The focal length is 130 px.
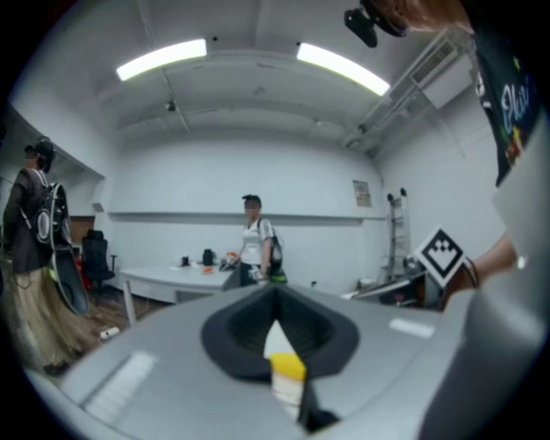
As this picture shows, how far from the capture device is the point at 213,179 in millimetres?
1824

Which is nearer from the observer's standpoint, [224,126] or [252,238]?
[252,238]

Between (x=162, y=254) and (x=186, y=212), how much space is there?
2.546 feet

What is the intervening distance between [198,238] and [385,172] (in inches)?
154.10

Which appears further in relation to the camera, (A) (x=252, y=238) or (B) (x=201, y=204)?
(B) (x=201, y=204)

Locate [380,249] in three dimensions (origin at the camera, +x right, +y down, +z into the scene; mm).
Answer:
(2178, 625, 2251)

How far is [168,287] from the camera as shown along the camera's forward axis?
29.52 inches

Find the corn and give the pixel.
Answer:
(286, 367)

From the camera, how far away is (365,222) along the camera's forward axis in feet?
7.443

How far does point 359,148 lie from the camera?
2.472 m

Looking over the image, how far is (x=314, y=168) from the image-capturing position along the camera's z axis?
7.089ft

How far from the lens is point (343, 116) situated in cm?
190.8

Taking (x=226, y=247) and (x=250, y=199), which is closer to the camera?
(x=250, y=199)

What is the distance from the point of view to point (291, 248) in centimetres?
193.7

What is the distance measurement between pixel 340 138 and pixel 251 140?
183.9 cm

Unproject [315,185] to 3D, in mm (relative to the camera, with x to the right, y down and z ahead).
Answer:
(674, -589, 2107)

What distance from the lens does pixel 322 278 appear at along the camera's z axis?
195.8 cm

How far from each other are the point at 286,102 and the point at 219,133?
1285 millimetres
